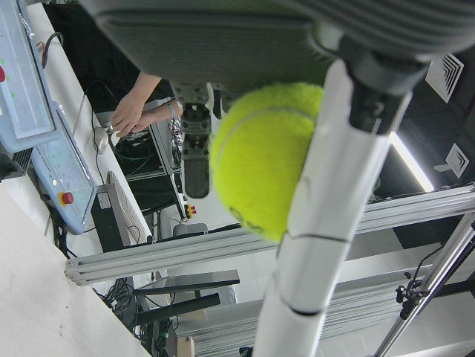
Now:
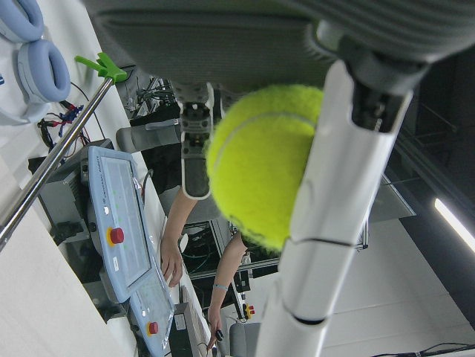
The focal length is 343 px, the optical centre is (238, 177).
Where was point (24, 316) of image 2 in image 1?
out of view
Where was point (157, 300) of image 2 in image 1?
[73, 174]
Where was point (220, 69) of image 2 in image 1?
on the gripper
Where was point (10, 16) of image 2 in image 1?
out of view
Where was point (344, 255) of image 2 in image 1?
moved
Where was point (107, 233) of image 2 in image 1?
out of view
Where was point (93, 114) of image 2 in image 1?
out of view
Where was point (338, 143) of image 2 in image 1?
moved
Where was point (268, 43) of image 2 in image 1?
on the gripper
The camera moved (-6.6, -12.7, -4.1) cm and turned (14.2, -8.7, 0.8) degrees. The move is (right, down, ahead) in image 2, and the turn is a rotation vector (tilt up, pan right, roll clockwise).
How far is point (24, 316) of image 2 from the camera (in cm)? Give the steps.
Match in image 1: out of view, so can't triangulate
Depth by eye ≈ 41.1 cm
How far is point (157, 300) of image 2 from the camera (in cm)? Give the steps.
Match in image 1: (73, 174)
Lens distortion: small
Without the rotation = (73, 174) rotated by (-14.2, 8.7, -0.8) degrees = (130, 260)
Parallax in y = 260 − 300 = -40 px
Pixels from centre = 260 − 177 = 83 px
Depth = (focal length × move down − pixels from centre × move ahead) ÷ parallax = (343 × (-12.7) − 83 × (-4.1)) ÷ (-40) = (-4356.1 − (-340.3)) ÷ (-40) = -4015.8 ÷ (-40) = 100.4 cm
